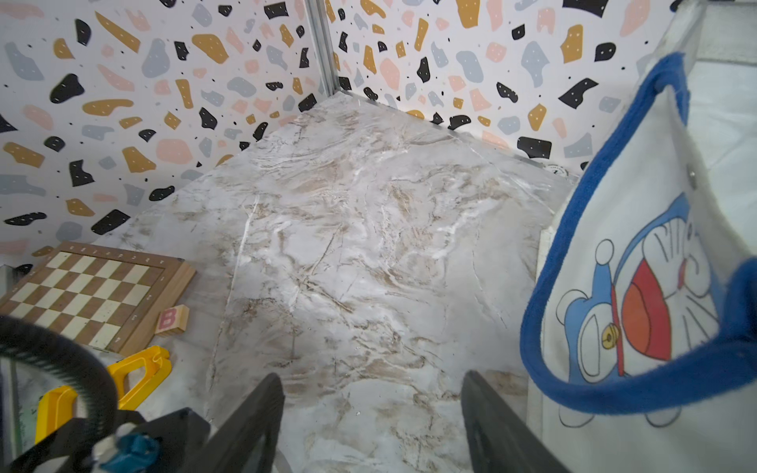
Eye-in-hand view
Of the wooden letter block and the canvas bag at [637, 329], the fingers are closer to the canvas bag.
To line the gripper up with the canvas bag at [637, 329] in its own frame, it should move 16.7 cm right and 3.7 cm down.
